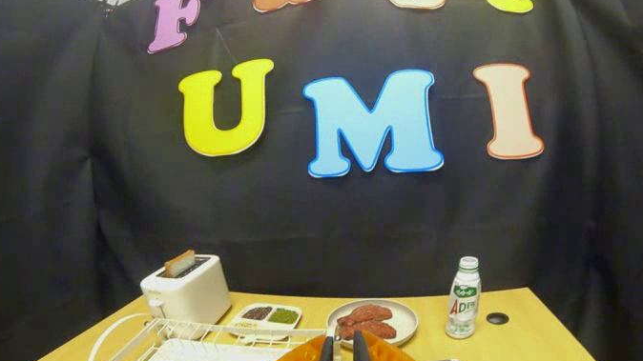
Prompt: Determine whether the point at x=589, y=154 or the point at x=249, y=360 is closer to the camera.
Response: The point at x=249, y=360.

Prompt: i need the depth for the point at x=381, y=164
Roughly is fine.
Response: 31 in.

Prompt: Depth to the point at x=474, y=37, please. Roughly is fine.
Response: 28 in.

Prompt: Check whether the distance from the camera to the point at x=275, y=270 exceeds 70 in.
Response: No.

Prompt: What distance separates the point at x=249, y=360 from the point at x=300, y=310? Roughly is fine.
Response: 9 in.

